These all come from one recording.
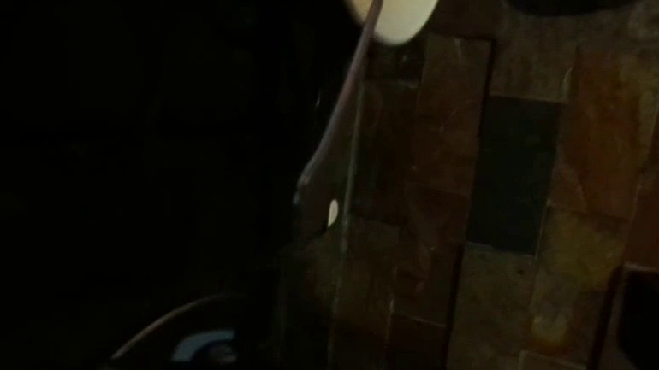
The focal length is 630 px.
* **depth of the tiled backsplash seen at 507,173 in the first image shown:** 0.400 m
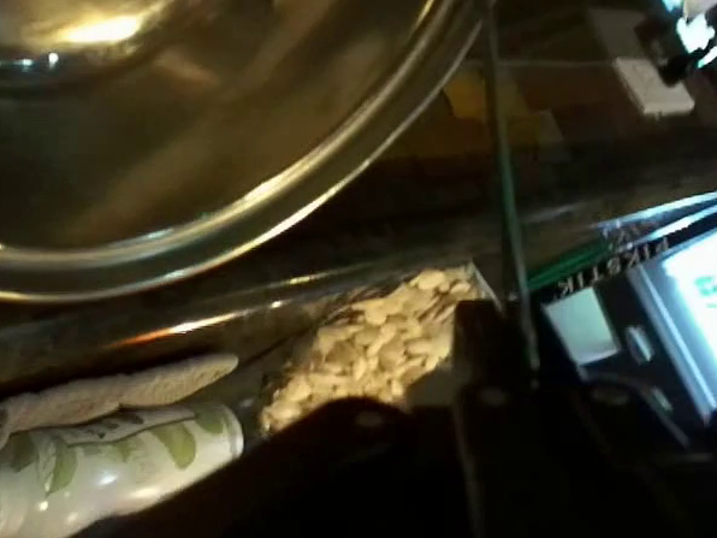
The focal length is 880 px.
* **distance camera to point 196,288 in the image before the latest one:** 0.324 m
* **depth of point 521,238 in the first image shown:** 0.399 m
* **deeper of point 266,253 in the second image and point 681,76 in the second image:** Point 681,76 in the second image
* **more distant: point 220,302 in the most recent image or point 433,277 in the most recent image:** Point 433,277 in the most recent image
